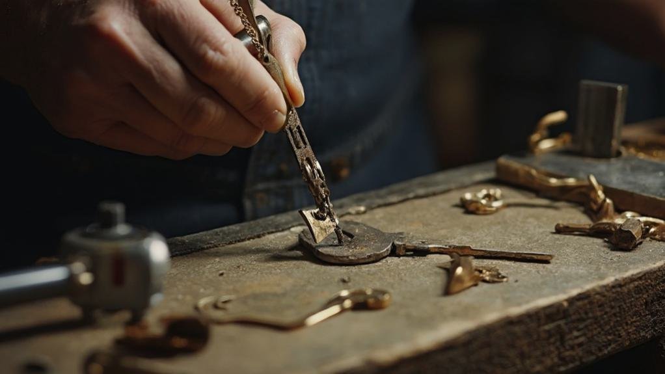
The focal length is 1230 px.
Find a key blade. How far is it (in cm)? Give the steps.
Position in the image: (467, 251)
Endpoints: (393, 244), (552, 257)
Apparent size = sqrt((552 - 393)^2 + (257 - 244)^2) = 160 px
Actual size: about 7.3 cm
Distance from the camera = focal length * actual size / apparent size = 1230 * 7.3 / 160 = 56.1 cm
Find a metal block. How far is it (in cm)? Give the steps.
Position in the image: (600, 118)
Endpoints: (597, 157), (604, 82)
Apparent size = sqrt((604 - 597)^2 + (157 - 82)^2) = 75 px
Actual size: about 4.3 cm
Distance from the camera = focal length * actual size / apparent size = 1230 * 4.3 / 75 = 70.5 cm
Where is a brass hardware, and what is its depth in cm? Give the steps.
Position in the image: (308, 320)
Endpoints: (203, 316), (390, 300)
Apparent size = sqrt((390 - 203)^2 + (316 - 300)^2) = 188 px
Actual size: about 7.7 cm
Distance from the camera = focal length * actual size / apparent size = 1230 * 7.7 / 188 = 50.4 cm
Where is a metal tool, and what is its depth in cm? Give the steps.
Position in the image: (398, 247)
Endpoints: (300, 243), (552, 255)
Apparent size = sqrt((552 - 300)^2 + (255 - 243)^2) = 252 px
Actual size: about 11.5 cm
Distance from the camera = focal length * actual size / apparent size = 1230 * 11.5 / 252 = 56.1 cm
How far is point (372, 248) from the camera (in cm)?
56.2
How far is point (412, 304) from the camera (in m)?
0.511
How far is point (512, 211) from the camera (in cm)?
63.8
